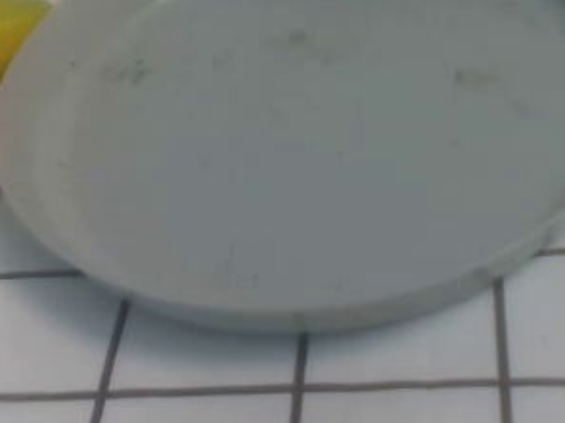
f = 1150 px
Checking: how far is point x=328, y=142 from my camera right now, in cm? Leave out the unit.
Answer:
32.7
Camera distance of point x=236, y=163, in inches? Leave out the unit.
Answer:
12.8
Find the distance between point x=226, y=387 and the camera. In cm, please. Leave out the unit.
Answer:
27.7
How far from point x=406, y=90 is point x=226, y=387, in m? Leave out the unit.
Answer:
0.110
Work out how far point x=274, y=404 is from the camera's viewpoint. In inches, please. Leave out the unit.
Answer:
10.7
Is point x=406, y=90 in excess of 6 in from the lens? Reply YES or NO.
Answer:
YES.
